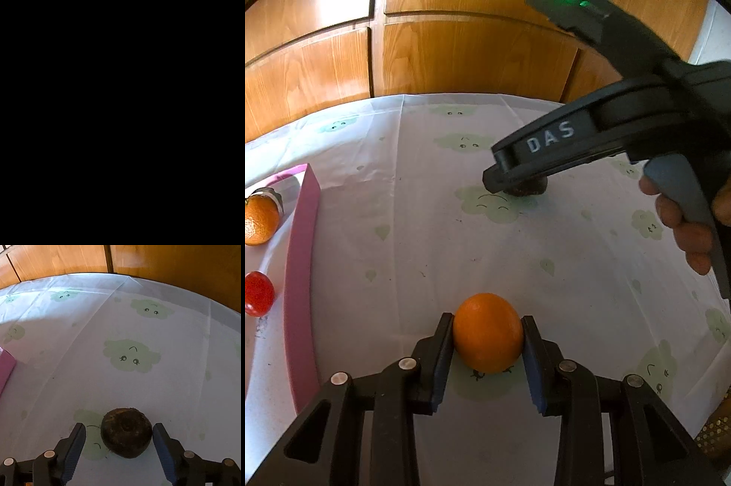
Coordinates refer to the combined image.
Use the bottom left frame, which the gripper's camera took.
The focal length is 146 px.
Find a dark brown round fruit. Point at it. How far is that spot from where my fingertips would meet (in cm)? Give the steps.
Where the fingertips would meet: at (120, 426), depth ≈ 12.9 cm
Dark brown round fruit: at (126, 432), depth ≈ 11.4 cm
Forward = object depth − fingertip depth = 11.4 − 12.9 = -1.5 cm
Right of the fingertips ≈ 0.5 cm
Down from the fingertips ≈ 0.0 cm
Total distance = √(forward² + right² + down²) = √((-1.5)² + 0.5² + 0.0²) = 1.6 cm
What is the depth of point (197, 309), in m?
0.193
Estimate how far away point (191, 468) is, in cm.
6.1
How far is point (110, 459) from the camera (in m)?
0.127
